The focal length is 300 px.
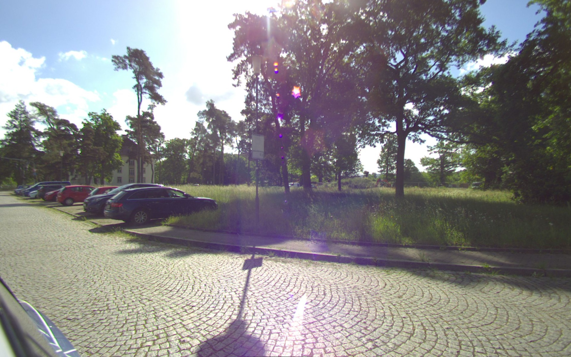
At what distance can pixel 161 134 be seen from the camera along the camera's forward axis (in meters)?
73.7

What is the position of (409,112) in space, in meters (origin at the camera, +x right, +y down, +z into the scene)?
(9.51, -4.71, 22.06)

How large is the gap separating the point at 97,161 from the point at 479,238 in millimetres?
78428

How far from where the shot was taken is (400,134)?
22383mm

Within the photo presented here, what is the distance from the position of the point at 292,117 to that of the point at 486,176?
91.5 ft

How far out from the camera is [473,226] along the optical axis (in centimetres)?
746

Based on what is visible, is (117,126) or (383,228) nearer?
(383,228)

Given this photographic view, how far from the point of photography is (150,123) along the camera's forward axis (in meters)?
67.6

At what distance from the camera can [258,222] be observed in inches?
359

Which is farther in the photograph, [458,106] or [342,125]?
[342,125]

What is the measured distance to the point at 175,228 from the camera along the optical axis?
404 inches

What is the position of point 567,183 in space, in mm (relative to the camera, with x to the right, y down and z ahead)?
(17289, 323, 17932)

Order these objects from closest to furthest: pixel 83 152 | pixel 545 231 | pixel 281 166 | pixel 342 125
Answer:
pixel 545 231, pixel 342 125, pixel 281 166, pixel 83 152

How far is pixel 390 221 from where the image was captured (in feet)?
27.8

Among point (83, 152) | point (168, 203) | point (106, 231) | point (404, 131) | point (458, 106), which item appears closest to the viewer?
point (106, 231)

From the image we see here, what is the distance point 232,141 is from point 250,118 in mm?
7943

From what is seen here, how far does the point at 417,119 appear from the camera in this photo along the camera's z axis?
22.2m

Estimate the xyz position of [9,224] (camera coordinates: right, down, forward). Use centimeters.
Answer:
(-1076, 182, 1178)

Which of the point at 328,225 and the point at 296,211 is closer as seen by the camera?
the point at 328,225

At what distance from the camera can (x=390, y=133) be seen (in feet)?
75.6

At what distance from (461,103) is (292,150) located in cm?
2379

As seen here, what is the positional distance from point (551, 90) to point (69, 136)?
68662 millimetres

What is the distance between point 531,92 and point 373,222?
9.98 meters
